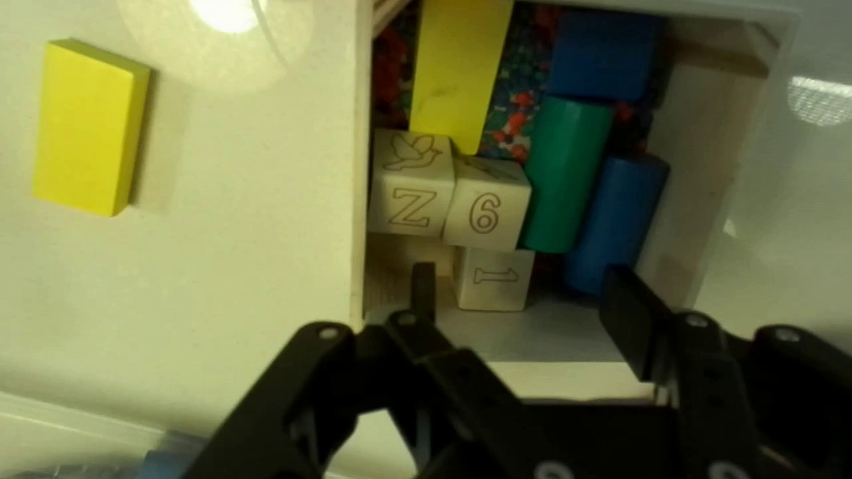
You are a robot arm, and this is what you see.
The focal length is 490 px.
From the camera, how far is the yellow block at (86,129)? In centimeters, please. 18
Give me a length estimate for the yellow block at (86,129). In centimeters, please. 6
